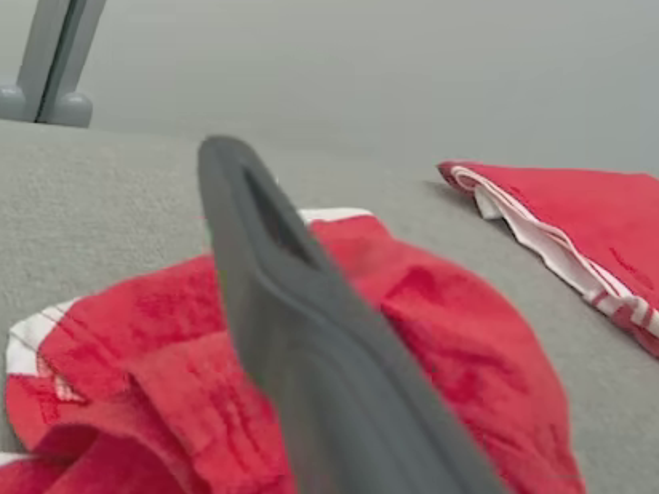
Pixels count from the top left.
Query: Work out how much farther the spot at pixel (464, 50) lies from the camera than the spot at pixel (248, 215) does. (in cm)
Result: 82.4 centimetres
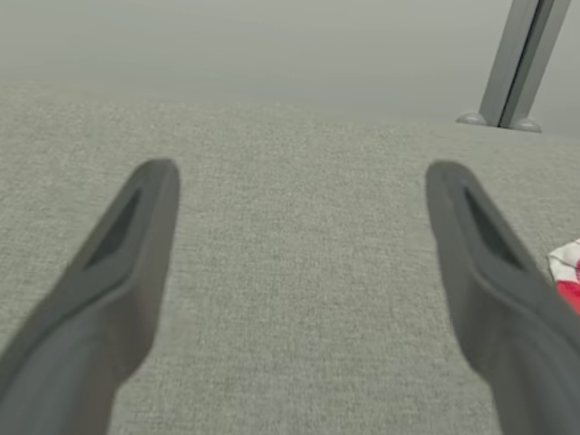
Query: Work out how much farther the spot at pixel (377, 405) lies from the camera than the spot at pixel (514, 389) does. (in cm)
Result: 17.7 centimetres
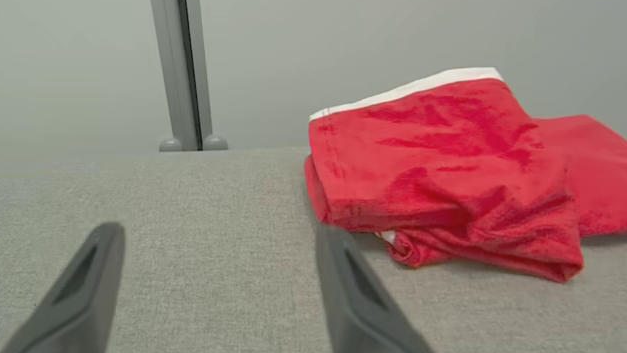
Query: Work out how much farther the spot at pixel (450, 145) lies from the camera than the spot at pixel (469, 237) does. (in cm)
Result: 7.1 centimetres
